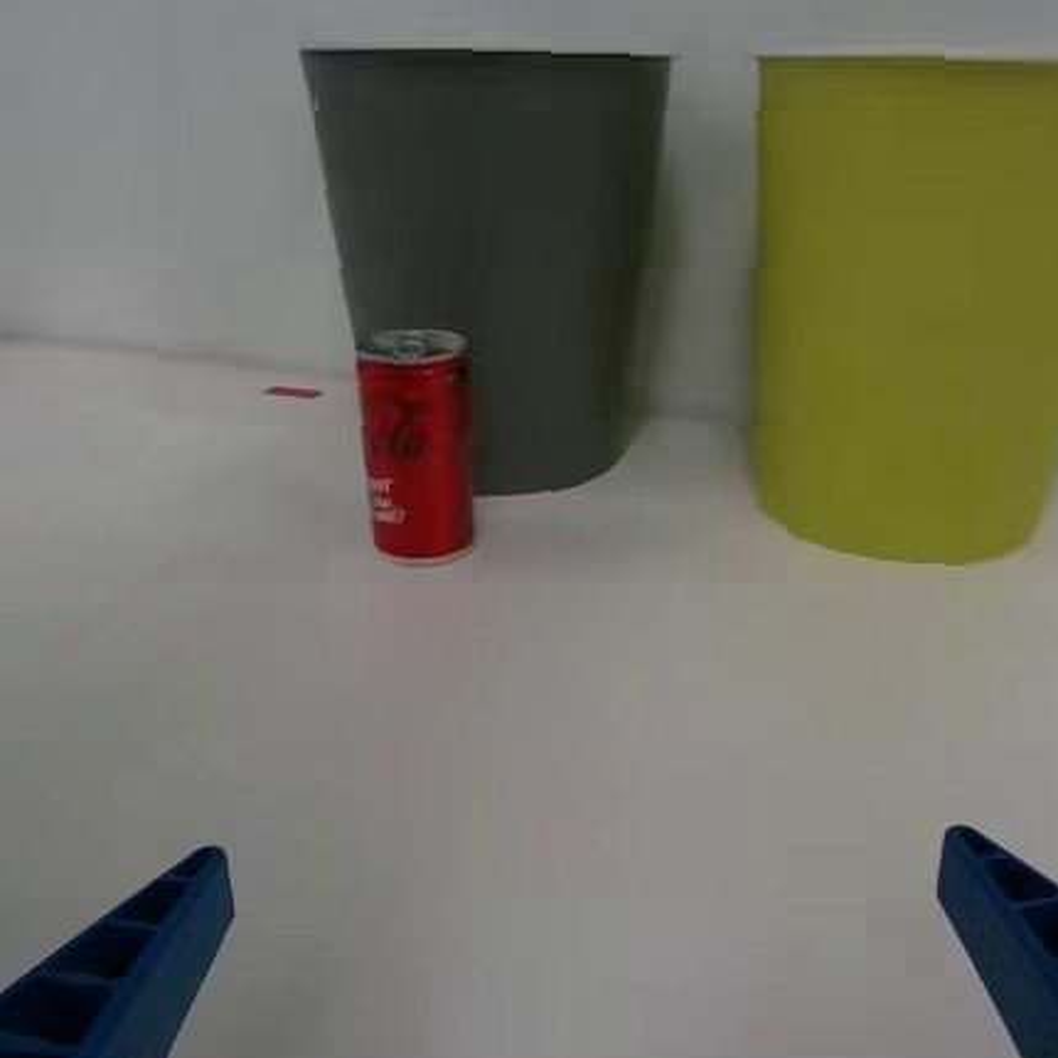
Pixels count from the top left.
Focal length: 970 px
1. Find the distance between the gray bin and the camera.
Approximately 0.475 m.
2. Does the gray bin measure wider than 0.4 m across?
No.
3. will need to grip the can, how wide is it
Approximately 0.048 m.
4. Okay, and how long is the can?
Approximately 0.112 m.
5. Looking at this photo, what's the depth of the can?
Approximately 0.434 m.
